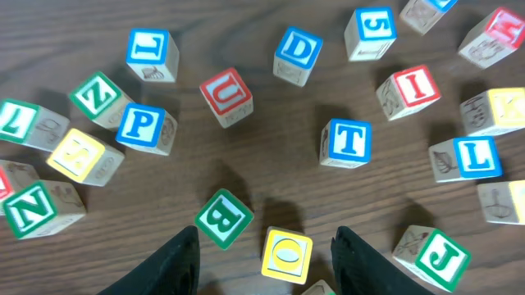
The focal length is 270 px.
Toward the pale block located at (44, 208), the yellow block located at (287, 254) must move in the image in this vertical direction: up.
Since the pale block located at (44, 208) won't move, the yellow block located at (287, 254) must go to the left in the image to meet it.
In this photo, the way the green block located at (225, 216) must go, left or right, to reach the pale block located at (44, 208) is left.
